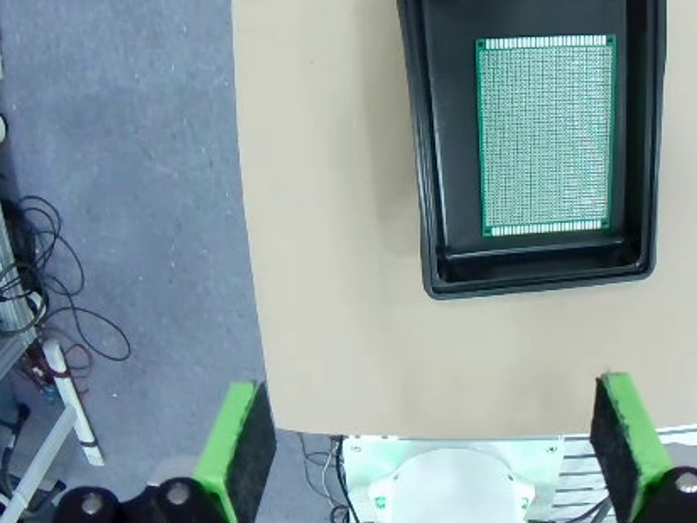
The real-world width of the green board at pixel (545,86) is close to 80 mm.
